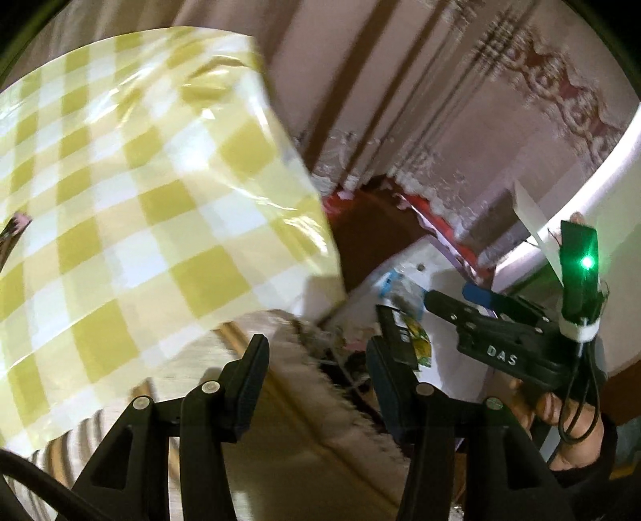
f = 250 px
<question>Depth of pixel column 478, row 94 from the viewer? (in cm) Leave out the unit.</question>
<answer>83.4</answer>
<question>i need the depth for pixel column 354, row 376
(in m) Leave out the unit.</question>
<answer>0.234</answer>
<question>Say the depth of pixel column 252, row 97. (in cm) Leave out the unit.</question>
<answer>21.2</answer>
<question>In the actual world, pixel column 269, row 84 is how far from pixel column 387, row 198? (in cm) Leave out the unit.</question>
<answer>157.6</answer>
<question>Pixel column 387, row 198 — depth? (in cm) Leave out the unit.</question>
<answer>166.5</answer>
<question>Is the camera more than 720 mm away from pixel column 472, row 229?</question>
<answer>Yep.</answer>
